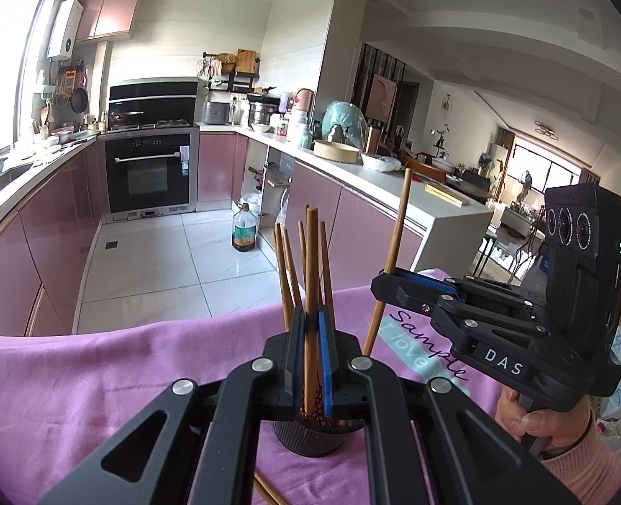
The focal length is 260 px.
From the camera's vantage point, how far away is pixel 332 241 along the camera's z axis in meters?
1.096

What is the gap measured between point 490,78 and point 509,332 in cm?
431.7

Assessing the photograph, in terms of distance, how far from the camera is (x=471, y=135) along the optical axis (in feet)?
14.695

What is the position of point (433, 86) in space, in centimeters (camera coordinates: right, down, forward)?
(214.2, -285.2, 340.0)

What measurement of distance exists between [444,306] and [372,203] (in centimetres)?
77.0

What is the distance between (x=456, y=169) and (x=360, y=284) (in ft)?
6.029

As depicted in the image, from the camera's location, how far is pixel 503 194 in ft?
15.433

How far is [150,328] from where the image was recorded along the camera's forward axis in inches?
11.07

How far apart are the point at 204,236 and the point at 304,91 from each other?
1.292 m

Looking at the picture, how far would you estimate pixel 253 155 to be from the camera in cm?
182.3

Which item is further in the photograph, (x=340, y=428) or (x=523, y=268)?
(x=523, y=268)

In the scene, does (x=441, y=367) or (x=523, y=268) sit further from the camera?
(x=523, y=268)

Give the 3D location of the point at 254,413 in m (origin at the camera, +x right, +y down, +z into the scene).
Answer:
(-0.016, 0.046, 0.062)

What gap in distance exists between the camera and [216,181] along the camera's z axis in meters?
2.151

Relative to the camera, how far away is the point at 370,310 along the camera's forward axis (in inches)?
16.51

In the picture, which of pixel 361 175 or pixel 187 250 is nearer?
pixel 361 175

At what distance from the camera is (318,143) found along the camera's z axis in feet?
3.531

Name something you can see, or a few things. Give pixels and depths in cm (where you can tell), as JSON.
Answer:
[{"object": "black mesh holder", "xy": [312, 438]}, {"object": "oil bottle", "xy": [245, 233], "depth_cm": 174.7}, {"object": "purple printed cloth", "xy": [98, 375]}]
